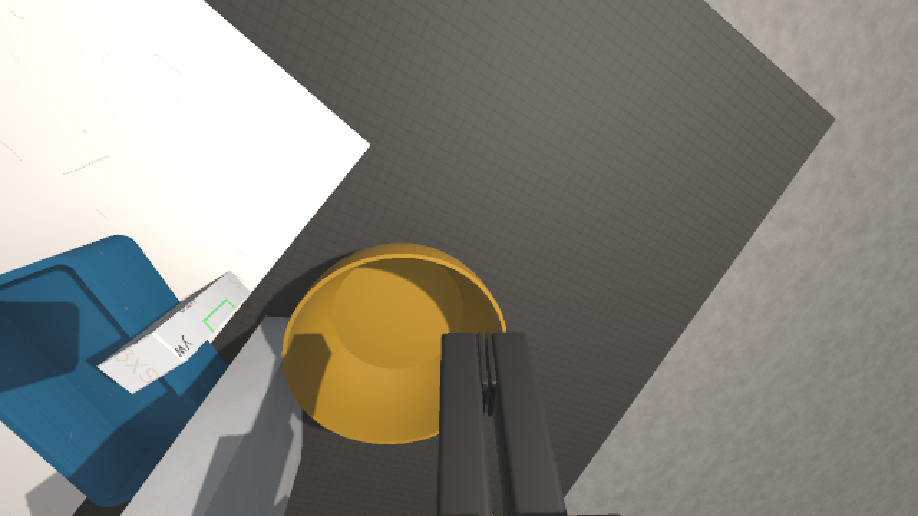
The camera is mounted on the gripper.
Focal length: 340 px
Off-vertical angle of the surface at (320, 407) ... 2 deg
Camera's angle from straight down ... 21 deg
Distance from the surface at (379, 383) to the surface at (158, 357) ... 159 millimeters
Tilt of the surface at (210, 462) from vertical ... 0 deg
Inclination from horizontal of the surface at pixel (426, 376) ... 59 deg
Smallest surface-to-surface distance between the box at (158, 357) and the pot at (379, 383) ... 41 millimeters
